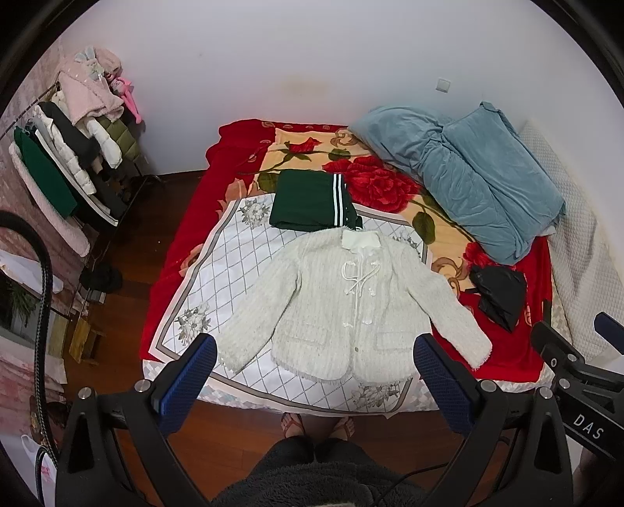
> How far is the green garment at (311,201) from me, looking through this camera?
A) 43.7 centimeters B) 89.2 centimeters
B) 89.2 centimeters
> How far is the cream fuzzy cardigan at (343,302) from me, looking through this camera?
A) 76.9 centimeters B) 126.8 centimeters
A) 76.9 centimeters
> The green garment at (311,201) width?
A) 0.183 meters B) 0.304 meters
B) 0.304 meters
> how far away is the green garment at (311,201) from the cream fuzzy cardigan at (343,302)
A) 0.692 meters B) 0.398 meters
B) 0.398 meters
